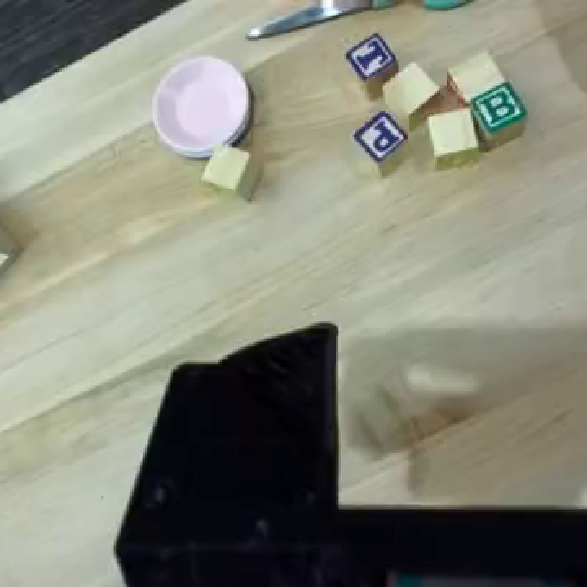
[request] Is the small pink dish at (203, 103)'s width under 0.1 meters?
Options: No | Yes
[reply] Yes
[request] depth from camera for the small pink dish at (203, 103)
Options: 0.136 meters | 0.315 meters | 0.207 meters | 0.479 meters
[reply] 0.479 meters
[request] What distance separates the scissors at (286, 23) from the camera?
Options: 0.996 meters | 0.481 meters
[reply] 0.481 meters
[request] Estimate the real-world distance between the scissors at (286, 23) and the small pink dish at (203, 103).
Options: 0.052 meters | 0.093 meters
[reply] 0.093 meters
